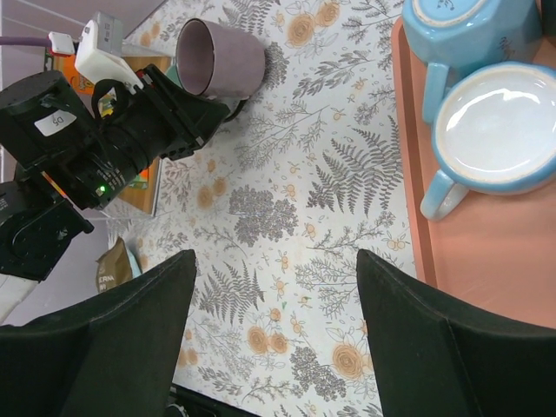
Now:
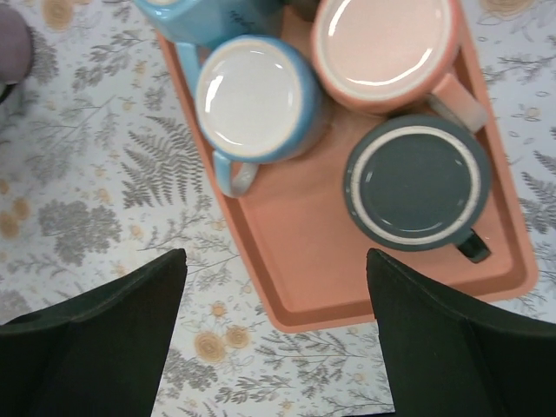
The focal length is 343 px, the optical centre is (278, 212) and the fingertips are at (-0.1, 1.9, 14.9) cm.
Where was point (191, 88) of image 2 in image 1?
[426, 107]
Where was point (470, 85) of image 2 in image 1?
out of view
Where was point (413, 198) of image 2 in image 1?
out of view
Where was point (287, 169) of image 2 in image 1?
[498, 206]
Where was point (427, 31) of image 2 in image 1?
out of view
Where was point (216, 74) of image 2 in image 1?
[470, 95]
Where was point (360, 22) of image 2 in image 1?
out of view
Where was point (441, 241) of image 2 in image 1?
out of view
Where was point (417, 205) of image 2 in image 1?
out of view
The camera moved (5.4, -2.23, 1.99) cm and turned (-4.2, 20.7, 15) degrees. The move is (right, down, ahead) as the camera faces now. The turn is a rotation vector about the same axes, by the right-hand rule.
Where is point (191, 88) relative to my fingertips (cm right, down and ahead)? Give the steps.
Same point in image 1: (426, 107)
Lens distortion: small
Corrected for the turn = (426, 107) rotated by (4.2, -20.7, -15) degrees = (264, 69)
Shift in x = 264 - 191 = 73 px
Pixels from centre = 264 - 278 = -14 px
Depth = (focal length · move right - pixels from centre · move ahead) / shift = (343 · 5.4 - (-14) · 1.99) / 73 = (1852.2 - (-27.86)) / 73 = 1880.06 / 73 = 25.8 cm
Right of the camera = (x - centre x) · depth / focal length = (191 - 278) · 25.8 / 343 = -6.5 cm
Down from the camera = (y - centre y) · depth / focal length = (88 - 212) · 25.8 / 343 = -9.3 cm
From the fingertips = (right, down, depth) - fingertips = (-6.5, -9.3, 25.8) - (-0.1, 1.9, 14.9) = (-6.4, -11.2, 10.9) cm
Would closing now pinch that exact spot? no
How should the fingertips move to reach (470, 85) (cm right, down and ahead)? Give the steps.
Same point in image 1: out of view, so can't triangulate
Depth by eye ≈ 23.7 cm
Right of the camera ≈ 13.5 cm
Down from the camera ≈ -8.9 cm
From the fingertips = (right, down, depth) - fingertips = (13.5, -8.9, 23.7) - (-0.1, 1.9, 14.9) = (13.6, -10.8, 8.8) cm
Would closing now pinch that exact spot? no
